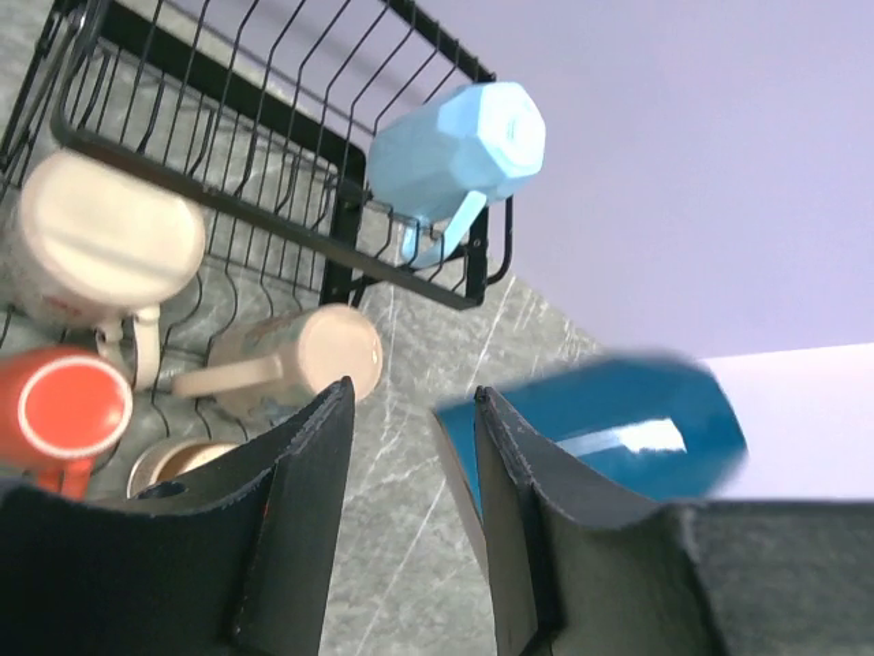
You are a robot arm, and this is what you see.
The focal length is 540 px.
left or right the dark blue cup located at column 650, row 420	Right.
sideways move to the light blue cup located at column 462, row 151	Right 1.9 centimeters.
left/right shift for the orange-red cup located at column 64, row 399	Left 20.3 centimeters.
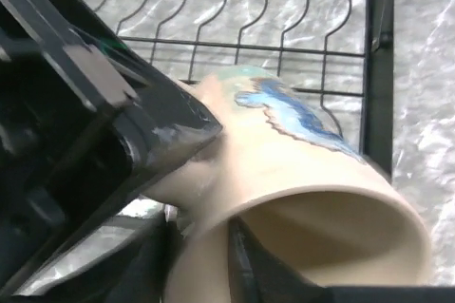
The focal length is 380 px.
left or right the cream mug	Right.
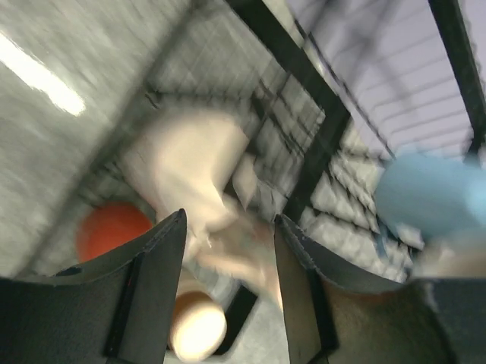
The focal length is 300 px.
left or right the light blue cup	Right.
